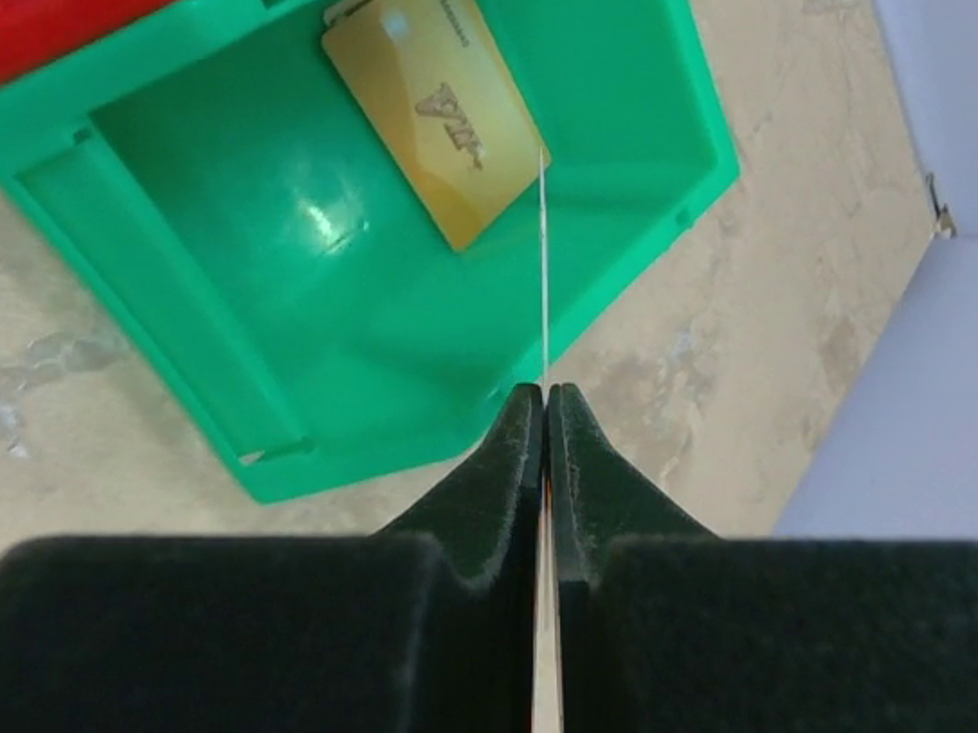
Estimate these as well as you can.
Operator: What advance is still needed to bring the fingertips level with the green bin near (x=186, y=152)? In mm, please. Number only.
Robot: 93
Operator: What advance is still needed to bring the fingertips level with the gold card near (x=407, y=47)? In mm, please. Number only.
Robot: 148
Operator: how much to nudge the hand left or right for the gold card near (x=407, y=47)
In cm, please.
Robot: 4.6 left
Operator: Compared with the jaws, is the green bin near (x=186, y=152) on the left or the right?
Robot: left
